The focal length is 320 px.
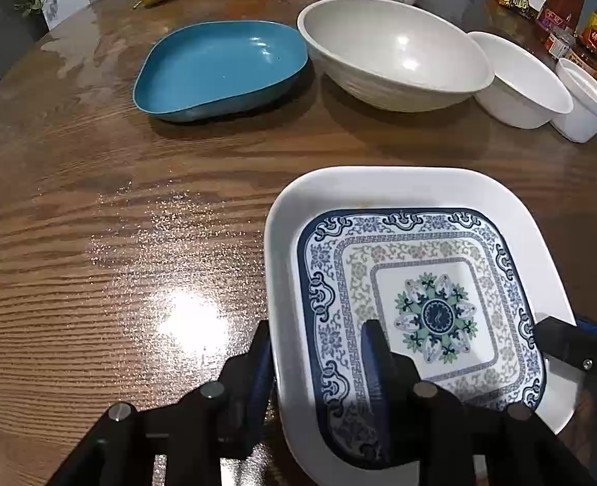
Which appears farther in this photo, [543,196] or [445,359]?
[543,196]

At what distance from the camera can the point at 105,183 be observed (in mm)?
185

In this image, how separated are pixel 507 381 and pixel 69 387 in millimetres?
228

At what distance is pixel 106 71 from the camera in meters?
0.25

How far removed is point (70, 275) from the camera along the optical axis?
15.5 cm

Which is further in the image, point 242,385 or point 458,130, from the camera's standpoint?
point 458,130

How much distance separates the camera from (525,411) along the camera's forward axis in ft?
0.19

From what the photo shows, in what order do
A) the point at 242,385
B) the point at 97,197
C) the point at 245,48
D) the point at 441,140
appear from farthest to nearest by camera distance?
the point at 245,48 > the point at 441,140 > the point at 97,197 > the point at 242,385

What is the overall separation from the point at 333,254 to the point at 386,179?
0.05 metres

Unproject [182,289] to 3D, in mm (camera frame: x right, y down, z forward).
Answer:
(-60, 24, 155)

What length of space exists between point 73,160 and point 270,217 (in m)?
0.18

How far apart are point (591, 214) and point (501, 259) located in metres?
0.15

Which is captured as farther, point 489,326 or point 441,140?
point 441,140

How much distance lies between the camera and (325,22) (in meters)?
0.20

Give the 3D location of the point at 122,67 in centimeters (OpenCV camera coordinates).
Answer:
(-18.3, -17.8, 25.1)

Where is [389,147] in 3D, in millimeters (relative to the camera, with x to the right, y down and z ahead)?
(61, -65, 203)

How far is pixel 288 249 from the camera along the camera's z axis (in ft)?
0.48

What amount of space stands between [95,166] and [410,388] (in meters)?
0.23

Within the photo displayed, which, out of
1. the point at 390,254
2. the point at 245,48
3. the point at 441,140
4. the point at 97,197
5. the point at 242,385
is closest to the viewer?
the point at 242,385

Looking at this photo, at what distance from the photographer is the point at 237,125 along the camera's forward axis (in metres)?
0.21

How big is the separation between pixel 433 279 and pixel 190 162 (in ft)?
0.53

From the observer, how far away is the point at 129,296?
152 mm

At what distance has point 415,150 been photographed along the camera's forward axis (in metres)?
0.20
